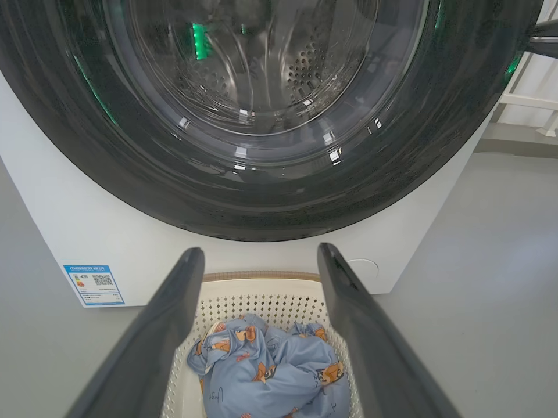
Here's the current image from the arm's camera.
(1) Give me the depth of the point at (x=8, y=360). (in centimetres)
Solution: ~41 centimetres.
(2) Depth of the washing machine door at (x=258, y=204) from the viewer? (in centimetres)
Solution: ~35 centimetres.
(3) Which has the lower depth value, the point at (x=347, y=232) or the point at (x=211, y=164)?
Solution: The point at (x=211, y=164).
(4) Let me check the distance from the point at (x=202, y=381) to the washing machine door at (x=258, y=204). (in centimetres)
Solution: ~28 centimetres.
